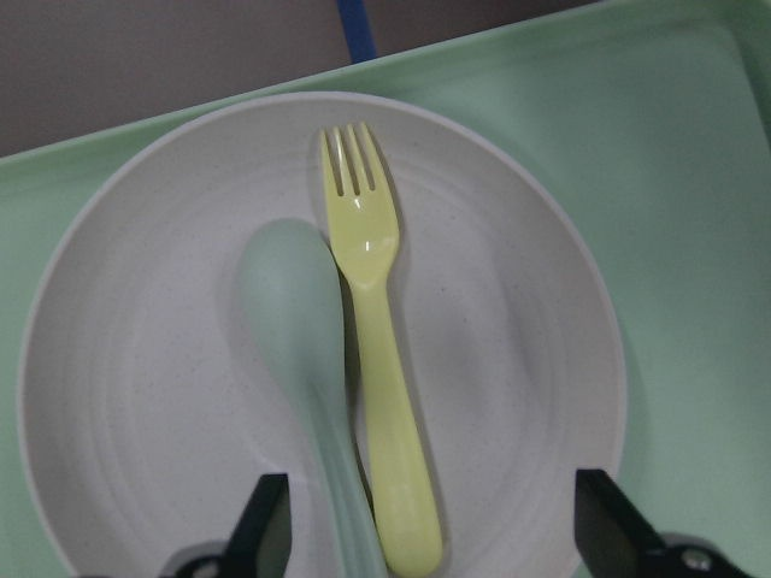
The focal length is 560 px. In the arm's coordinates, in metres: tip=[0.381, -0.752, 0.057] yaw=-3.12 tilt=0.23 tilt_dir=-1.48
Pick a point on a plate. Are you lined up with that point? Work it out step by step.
Plate: pixel (153, 414)
Going straight down, the gripper lands at: (424, 465)
Gap right in the picture ~ -0.102 m
Gap up in the picture ~ 0.019 m
Picture right, in the arm's axes = (cos(yaw), sin(yaw)) = (cos(-3.12), sin(-3.12)) = (-1.000, -0.022)
Picture up, in the arm's axes = (-sin(yaw), cos(yaw)) = (0.022, -1.000)
Move = gap right * picture right + gap up * picture up = -0.102 * (-1.000, -0.022) + 0.019 * (0.022, -1.000) = (0.102, -0.017) m
Target = tip + move = (0.381, -0.752) + (0.102, -0.017) = (0.483, -0.769) m
Distance to move = sqrt(0.102**2 + (-0.017)**2) = 0.103 m
Lined up (within 0.02 m)? 0.103 >= 0.02, so no
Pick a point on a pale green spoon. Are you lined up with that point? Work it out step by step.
Pale green spoon: pixel (287, 270)
Going straight down, the gripper lands at: (424, 465)
Gap right in the picture ~ -0.049 m
Gap up in the picture ~ 0.073 m
Picture right, in the arm's axes = (cos(yaw), sin(yaw)) = (cos(-3.12), sin(-3.12)) = (-1.000, -0.022)
Picture up, in the arm's axes = (-sin(yaw), cos(yaw)) = (0.022, -1.000)
Move = gap right * picture right + gap up * picture up = -0.049 * (-1.000, -0.022) + 0.073 * (0.022, -1.000) = (0.051, -0.072) m
Target = tip + move = (0.381, -0.752) + (0.051, -0.072) = (0.432, -0.824) m
Distance to move = sqrt(0.051**2 + (-0.072)**2) = 0.088 m
Lined up (within 0.02 m)? 0.088 >= 0.02, so no
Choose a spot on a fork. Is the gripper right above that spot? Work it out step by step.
Fork: pixel (357, 189)
Going straight down, the gripper lands at: (424, 465)
Gap right in the picture ~ -0.022 m
Gap up in the picture ~ 0.101 m
Picture right, in the arm's axes = (cos(yaw), sin(yaw)) = (cos(-3.12), sin(-3.12)) = (-1.000, -0.022)
Picture up, in the arm's axes = (-sin(yaw), cos(yaw)) = (0.022, -1.000)
Move = gap right * picture right + gap up * picture up = -0.022 * (-1.000, -0.022) + 0.101 * (0.022, -1.000) = (0.024, -0.101) m
Target = tip + move = (0.381, -0.752) + (0.024, -0.101) = (0.405, -0.853) m
Distance to move = sqrt(0.024**2 + (-0.101)**2) = 0.104 m
Lined up (within 0.02 m)? 0.104 >= 0.02, so no
